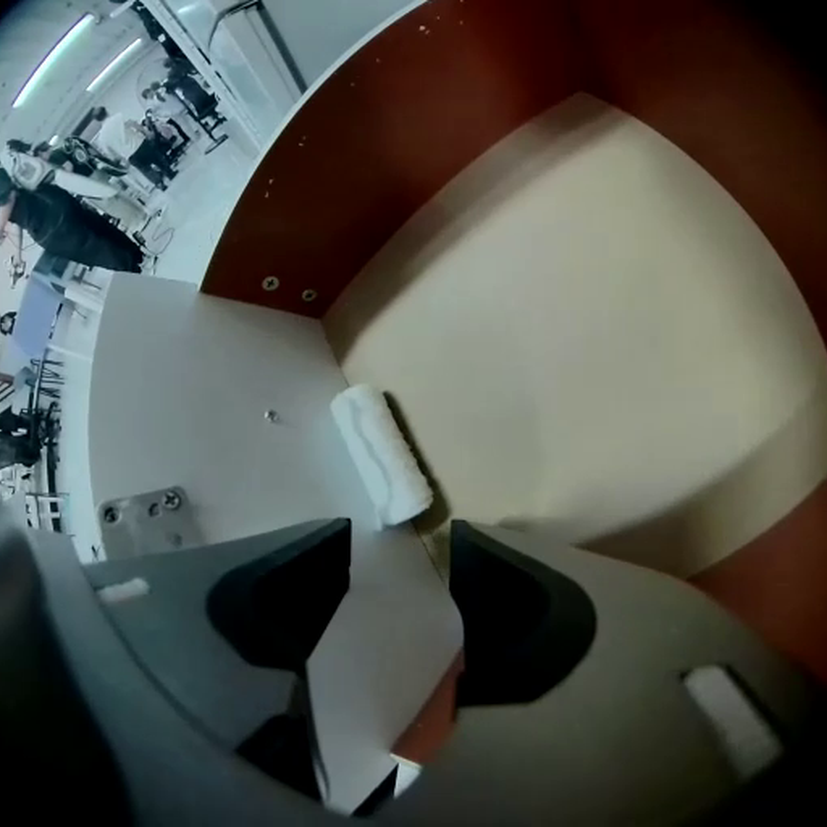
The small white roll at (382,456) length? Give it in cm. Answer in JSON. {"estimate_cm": 8.1}
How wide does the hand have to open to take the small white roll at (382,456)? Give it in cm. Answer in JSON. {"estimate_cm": 3.2}
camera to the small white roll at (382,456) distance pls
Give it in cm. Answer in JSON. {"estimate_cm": 13.5}
